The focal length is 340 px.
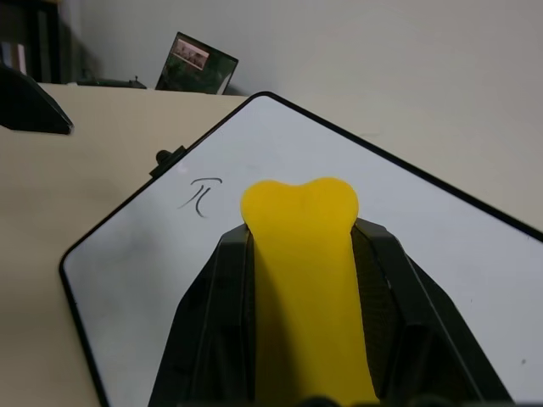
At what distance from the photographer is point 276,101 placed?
237 millimetres

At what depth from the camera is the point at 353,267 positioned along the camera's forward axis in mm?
88

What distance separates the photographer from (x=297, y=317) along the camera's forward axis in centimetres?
8.5

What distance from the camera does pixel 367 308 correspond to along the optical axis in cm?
8.0

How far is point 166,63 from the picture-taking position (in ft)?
2.929

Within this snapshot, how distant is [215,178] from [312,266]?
5.57 inches

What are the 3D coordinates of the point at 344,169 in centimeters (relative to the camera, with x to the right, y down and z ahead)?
(4.1, -1.8, 18.1)

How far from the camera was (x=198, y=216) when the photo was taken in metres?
0.206

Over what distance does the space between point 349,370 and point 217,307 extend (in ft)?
0.123

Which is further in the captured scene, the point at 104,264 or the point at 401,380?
the point at 104,264

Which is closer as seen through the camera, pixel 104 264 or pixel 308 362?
pixel 308 362

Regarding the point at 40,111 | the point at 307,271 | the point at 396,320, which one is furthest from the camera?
the point at 40,111

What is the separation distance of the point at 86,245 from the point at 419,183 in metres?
0.211

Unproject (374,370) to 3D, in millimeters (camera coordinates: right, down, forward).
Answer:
(24, 37, 74)

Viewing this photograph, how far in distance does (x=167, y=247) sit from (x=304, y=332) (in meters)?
0.137

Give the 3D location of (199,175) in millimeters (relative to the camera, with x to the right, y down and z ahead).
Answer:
(-45, -19, 224)

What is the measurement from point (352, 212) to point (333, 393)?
0.148 feet

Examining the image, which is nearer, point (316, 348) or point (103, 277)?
point (316, 348)

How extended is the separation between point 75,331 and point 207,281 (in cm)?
17.8

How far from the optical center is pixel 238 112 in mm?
245

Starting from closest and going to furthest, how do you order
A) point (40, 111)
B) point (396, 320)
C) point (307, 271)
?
point (396, 320) → point (307, 271) → point (40, 111)

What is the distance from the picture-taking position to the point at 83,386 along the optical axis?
0.177 m

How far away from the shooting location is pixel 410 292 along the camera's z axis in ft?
0.216
